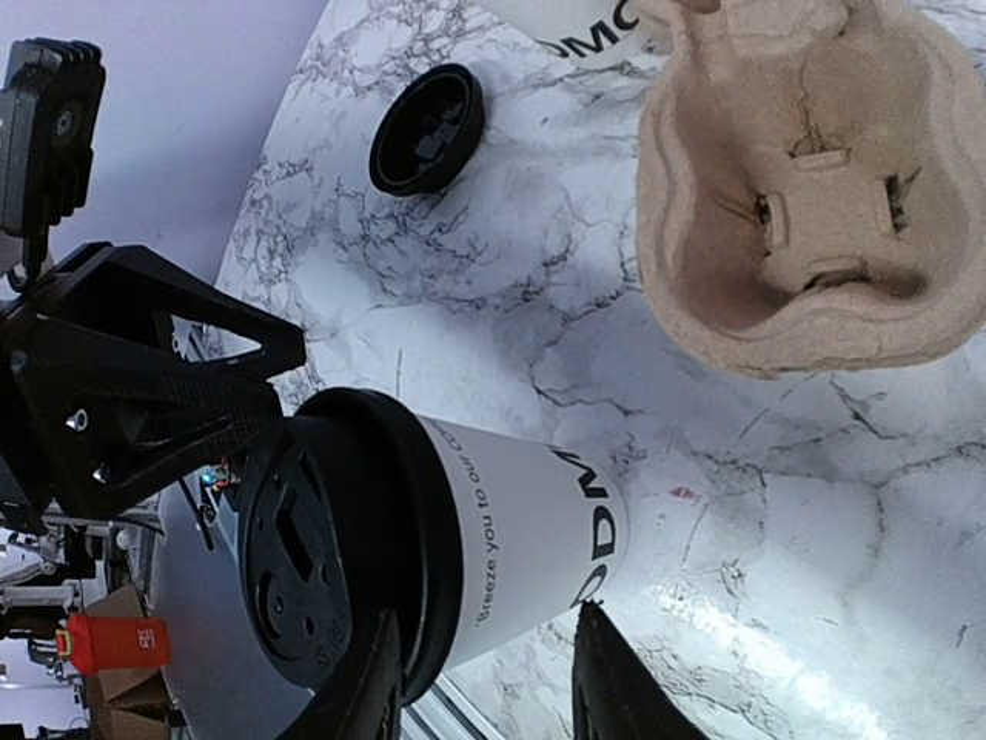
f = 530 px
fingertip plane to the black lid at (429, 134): 11.0 inches.
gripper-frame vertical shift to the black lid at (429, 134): 3.2 inches up.
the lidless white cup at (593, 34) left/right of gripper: Right.
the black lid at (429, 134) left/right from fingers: 1.3 inches to the left.
